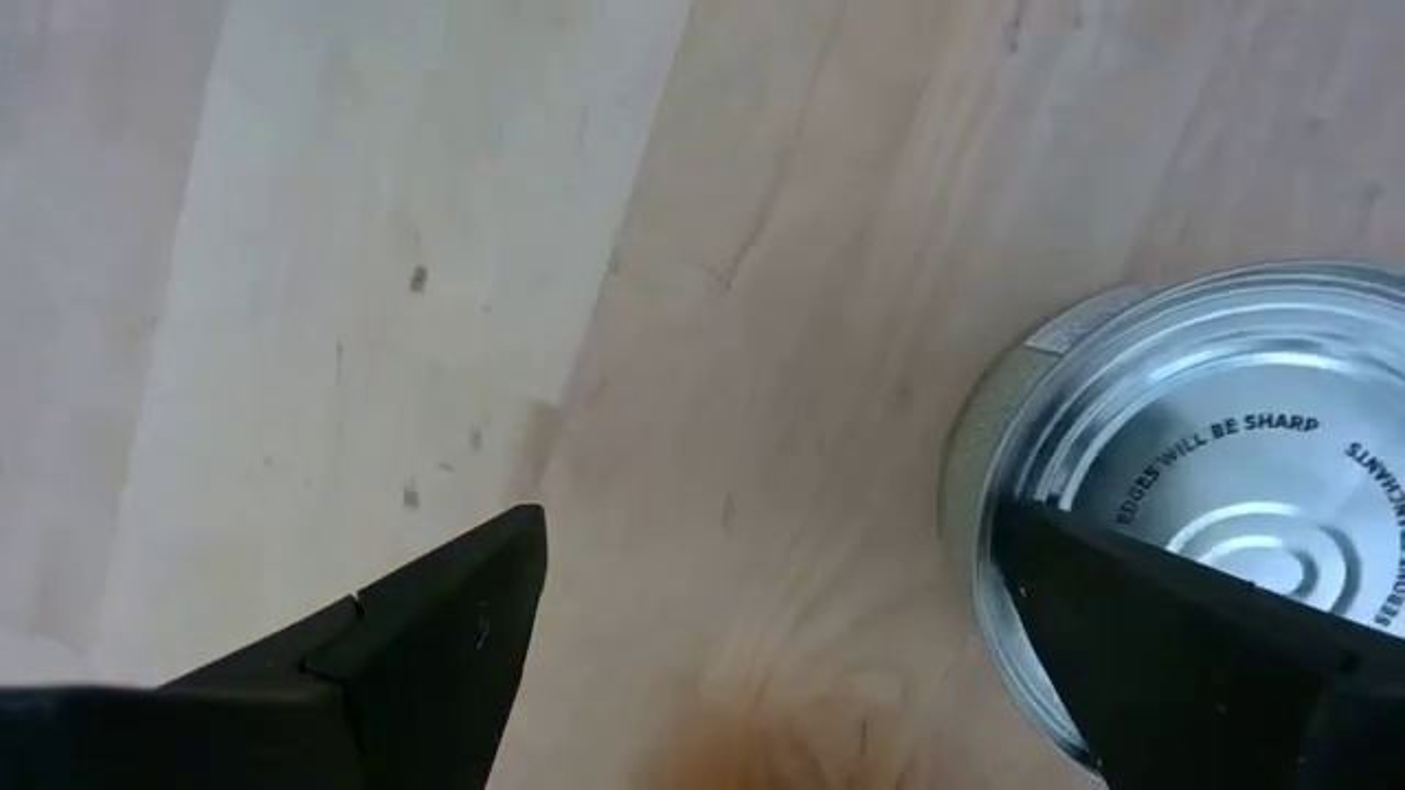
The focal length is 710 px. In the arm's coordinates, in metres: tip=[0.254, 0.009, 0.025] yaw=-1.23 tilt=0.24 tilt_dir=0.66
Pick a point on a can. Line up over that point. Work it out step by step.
Can: at (1188, 415)
Spot straight below the gripper: (772, 471)
Offset right in the image ≈ 0.067 m
Offset up in the image ≈ 0.016 m
Image right, in the arm's axes = (cos(yaw), sin(yaw)) = (cos(-1.23), sin(-1.23)) = (0.334, -0.942)
Image up, in the arm's axes = (-sin(yaw), cos(yaw)) = (0.942, 0.334)
Move = offset right × image right + offset up × image up = 0.067 × (0.334, -0.942) + 0.016 × (0.942, 0.334) = (0.037, -0.058) m
New position = tip + move = (0.254, 0.009) + (0.037, -0.058) = (0.291, -0.049) m
Length of the move = √(0.037² + (-0.058)²) = 0.069 m
Already lined up (within 0.02 m)? 0.069 ≥ 0.02, so no
